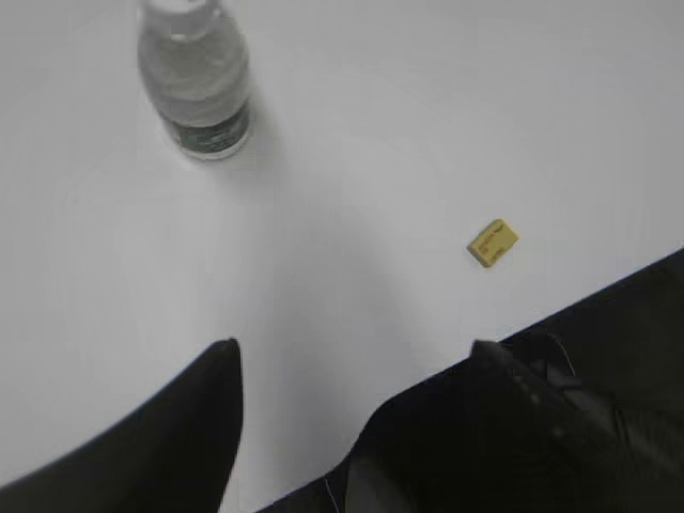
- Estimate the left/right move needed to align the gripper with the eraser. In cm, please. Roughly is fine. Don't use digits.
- right: eleven centimetres
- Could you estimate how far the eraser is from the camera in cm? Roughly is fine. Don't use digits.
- thirty-nine centimetres
